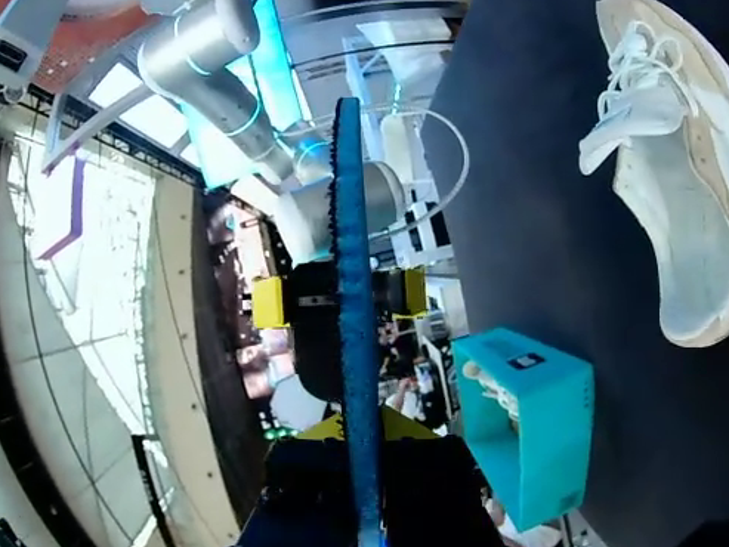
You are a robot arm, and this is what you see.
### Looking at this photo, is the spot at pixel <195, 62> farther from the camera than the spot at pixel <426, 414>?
No

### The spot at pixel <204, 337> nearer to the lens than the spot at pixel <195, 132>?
No

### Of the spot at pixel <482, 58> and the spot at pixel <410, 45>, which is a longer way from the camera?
spot at pixel <410, 45>

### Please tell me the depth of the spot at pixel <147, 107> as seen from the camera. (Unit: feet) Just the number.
7.9

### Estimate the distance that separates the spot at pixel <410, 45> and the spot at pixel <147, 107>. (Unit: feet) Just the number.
9.1

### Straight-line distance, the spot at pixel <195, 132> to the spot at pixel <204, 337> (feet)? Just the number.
17.2

